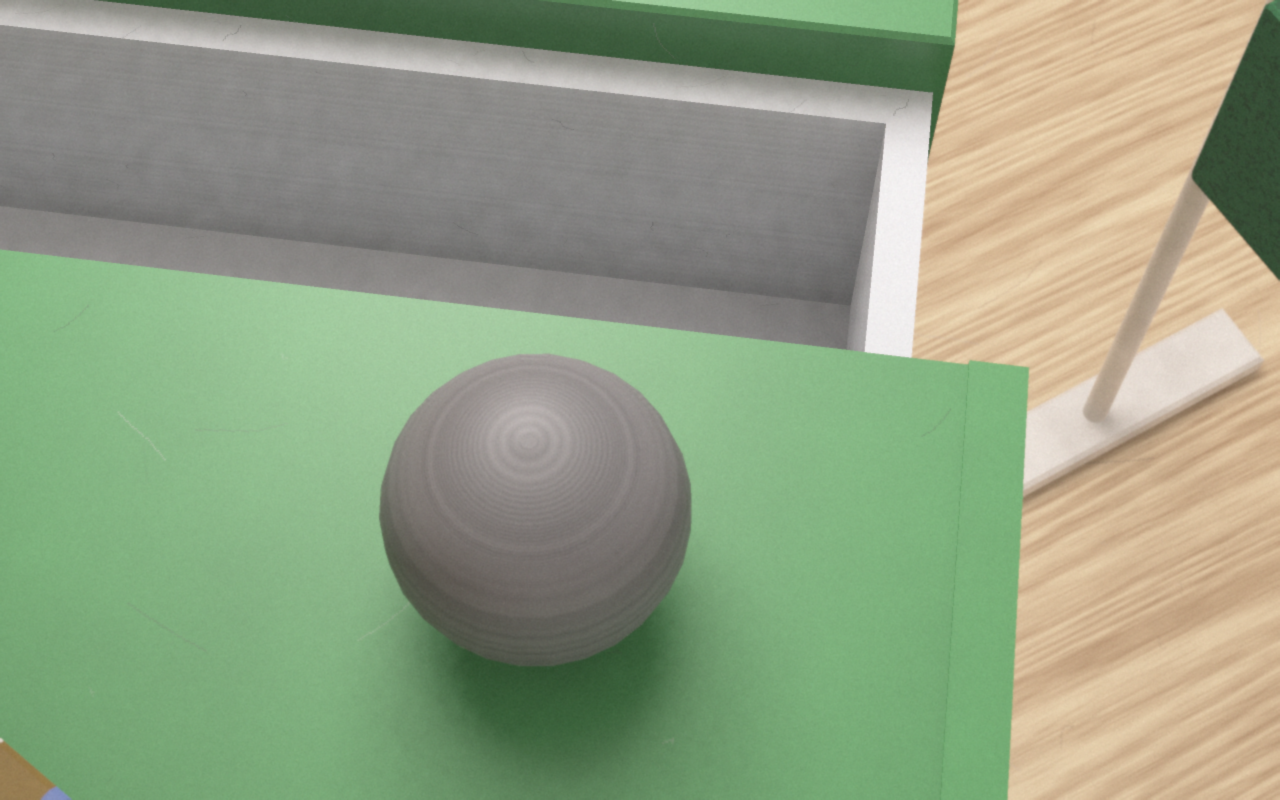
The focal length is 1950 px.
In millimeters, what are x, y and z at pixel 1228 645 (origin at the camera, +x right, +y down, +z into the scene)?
(241, 101, 800)

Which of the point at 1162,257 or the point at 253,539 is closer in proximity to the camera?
the point at 253,539

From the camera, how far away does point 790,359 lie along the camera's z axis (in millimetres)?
303

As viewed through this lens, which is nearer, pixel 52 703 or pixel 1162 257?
pixel 52 703

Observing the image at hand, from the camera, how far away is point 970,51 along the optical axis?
0.937 m

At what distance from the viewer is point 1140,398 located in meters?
0.838

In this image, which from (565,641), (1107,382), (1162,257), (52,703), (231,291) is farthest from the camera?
(1107,382)

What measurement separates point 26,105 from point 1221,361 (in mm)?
593

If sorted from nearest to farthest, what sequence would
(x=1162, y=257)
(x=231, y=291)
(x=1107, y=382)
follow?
(x=231, y=291)
(x=1162, y=257)
(x=1107, y=382)

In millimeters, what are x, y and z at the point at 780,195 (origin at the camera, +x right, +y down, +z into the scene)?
(27, -40, 381)

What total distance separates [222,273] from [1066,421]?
1.631ft

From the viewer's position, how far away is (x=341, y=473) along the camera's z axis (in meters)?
0.294

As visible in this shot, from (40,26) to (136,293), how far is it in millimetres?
85

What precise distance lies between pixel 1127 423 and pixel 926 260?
119mm

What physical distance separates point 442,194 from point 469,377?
14.4cm

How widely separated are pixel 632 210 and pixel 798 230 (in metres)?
0.034

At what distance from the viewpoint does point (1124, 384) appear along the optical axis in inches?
33.13

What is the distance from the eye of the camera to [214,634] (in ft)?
0.926

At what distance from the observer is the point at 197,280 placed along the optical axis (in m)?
0.310

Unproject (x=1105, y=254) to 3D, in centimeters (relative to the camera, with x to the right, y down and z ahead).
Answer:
(21.1, -6.6, 88.5)

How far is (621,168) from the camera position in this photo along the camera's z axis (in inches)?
14.98

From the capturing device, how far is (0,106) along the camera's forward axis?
39.1 centimetres
